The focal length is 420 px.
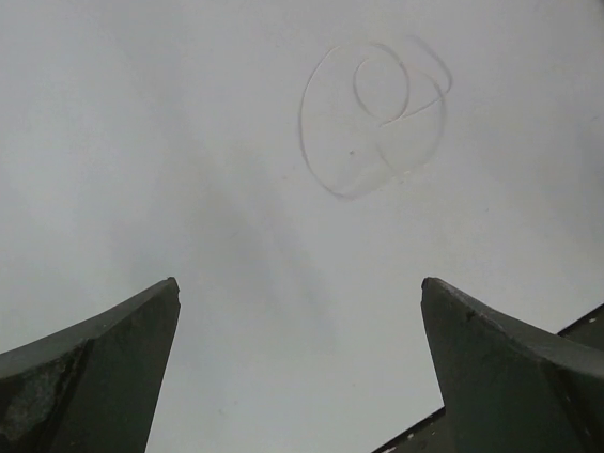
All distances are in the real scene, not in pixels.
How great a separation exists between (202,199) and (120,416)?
298 mm

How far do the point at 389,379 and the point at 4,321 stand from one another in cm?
34.0

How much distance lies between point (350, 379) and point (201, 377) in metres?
0.131

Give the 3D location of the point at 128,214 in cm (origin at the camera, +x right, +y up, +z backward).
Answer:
(-15.7, 1.1, -37.8)

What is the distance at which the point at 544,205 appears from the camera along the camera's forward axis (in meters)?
0.416

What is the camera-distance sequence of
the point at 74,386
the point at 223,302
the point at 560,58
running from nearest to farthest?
the point at 74,386, the point at 223,302, the point at 560,58

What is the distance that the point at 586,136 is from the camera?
1.421 feet

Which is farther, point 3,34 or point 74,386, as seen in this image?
point 3,34

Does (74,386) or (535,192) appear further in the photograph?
(535,192)

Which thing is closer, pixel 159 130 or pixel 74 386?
pixel 74 386

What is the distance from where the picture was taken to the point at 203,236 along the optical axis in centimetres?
38.0

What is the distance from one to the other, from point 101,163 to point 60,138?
0.045 metres

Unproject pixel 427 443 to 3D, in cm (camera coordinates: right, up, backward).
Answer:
(11.2, -19.5, -36.6)

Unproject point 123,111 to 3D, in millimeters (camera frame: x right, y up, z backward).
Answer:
(-168, 108, -394)

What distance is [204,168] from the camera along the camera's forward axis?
39.1 cm

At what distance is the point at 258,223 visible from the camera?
0.387 m

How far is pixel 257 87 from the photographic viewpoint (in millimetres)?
410

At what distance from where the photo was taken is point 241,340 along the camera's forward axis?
368 millimetres

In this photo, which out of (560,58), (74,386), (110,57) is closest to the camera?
(74,386)

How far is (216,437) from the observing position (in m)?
0.353

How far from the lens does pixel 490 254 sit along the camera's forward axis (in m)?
0.402

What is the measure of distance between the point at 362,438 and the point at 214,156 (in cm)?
29.0

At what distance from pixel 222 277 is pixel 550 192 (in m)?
0.335
